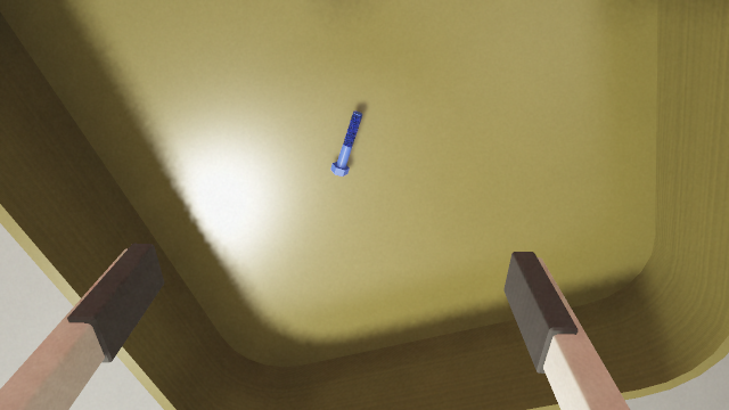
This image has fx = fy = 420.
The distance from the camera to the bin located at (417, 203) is 0.226 m.
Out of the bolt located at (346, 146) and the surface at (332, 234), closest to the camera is the bolt located at (346, 146).
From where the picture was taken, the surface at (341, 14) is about 0.181 m away.
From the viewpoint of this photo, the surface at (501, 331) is 0.261 m away.
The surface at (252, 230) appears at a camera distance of 0.236 m.
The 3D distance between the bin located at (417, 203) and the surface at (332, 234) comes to 0.051 m.
